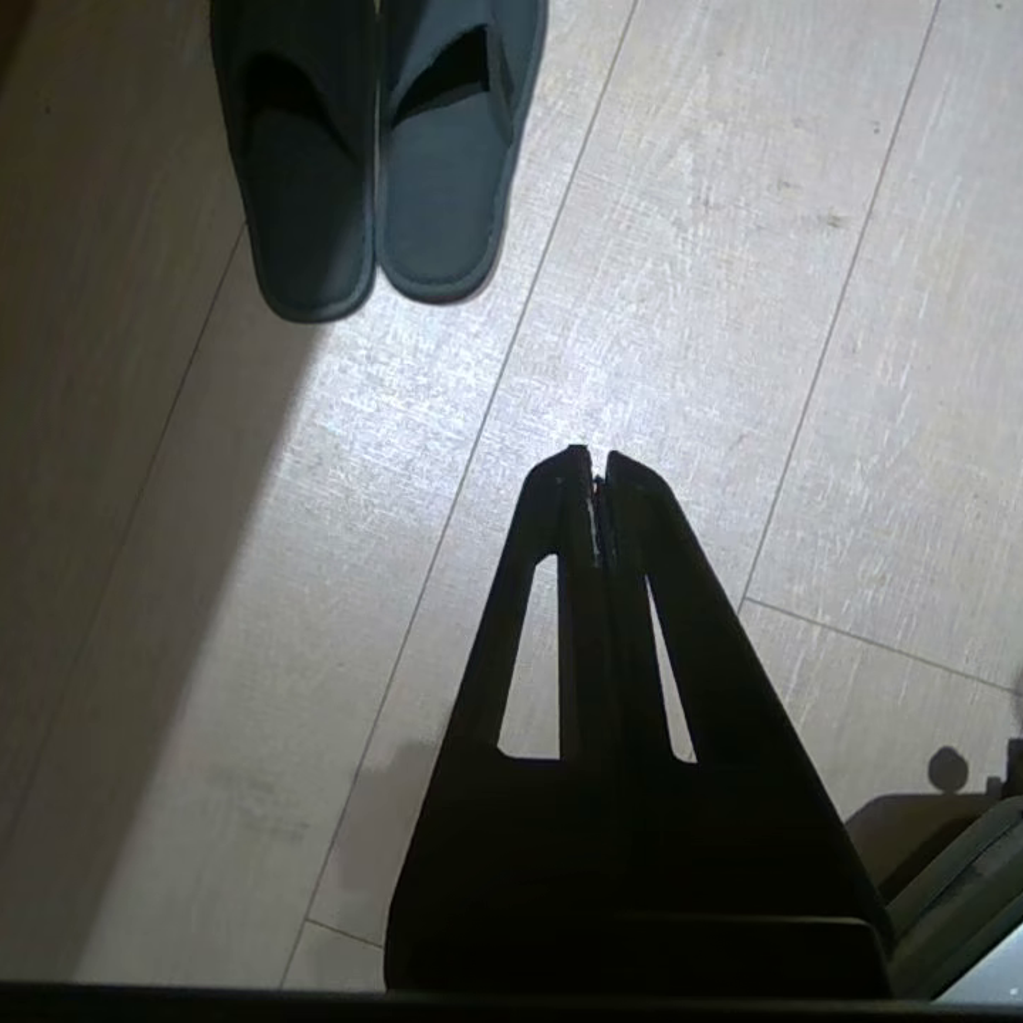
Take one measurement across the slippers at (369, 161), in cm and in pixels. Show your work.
Physical size ≈ 18.7 cm
Edge pixels: (232, 161), (516, 161)
Size in the image = 516 - 232 = 284 px
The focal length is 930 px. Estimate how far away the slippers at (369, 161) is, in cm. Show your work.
Distance = focal length · physical size / size in the image = 930 · 18.7 / 284 = 61.2 cm
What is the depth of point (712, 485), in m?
0.605
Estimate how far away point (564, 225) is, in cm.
61.8
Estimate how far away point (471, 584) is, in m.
0.596
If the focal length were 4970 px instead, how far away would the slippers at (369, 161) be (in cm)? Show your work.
Distance = focal length · physical size / size in the image = 4970 · 18.7 / 284 = 327.2 cm
